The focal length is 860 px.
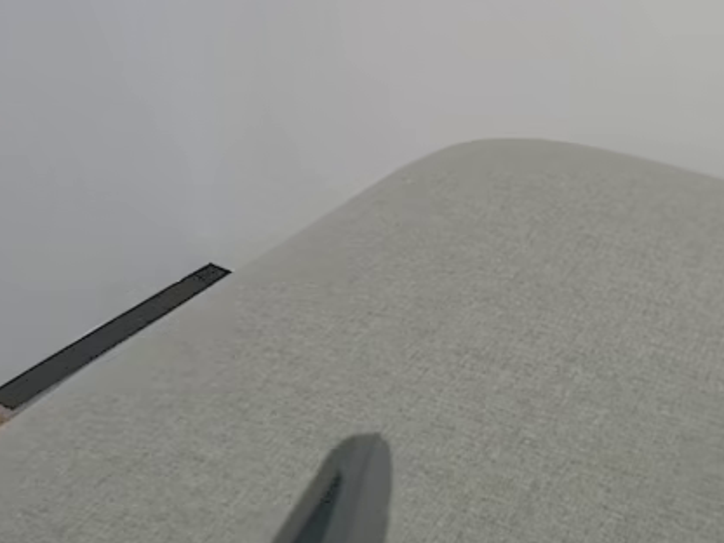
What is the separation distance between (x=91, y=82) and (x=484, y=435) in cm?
63.7

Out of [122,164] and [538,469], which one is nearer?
[538,469]

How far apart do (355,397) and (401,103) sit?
0.52 metres

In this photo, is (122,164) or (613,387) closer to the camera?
(613,387)

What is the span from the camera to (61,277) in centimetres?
86.7

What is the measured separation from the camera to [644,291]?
345mm

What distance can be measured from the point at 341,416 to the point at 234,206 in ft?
2.34

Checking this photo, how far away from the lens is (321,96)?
2.728 ft

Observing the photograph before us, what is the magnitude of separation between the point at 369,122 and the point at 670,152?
0.944ft

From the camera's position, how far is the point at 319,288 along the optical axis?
0.36 metres

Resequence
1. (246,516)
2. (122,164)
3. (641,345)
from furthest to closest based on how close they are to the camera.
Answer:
(122,164), (641,345), (246,516)

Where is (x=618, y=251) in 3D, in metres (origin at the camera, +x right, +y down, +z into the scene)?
(0.115, -0.010, 0.376)

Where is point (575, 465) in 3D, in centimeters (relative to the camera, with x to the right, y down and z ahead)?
(6.6, 6.1, 26.0)

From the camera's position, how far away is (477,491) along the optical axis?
0.25m

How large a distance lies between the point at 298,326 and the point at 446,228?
101mm

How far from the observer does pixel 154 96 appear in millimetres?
877

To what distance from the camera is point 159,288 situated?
99.8cm

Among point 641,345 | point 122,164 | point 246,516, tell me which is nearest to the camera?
point 246,516

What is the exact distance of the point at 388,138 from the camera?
80.9 cm

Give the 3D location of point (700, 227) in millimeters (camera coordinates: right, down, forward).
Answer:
(161, -22, 392)

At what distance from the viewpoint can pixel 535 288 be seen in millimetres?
351

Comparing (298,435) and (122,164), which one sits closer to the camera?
(298,435)

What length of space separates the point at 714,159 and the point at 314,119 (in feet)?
1.27
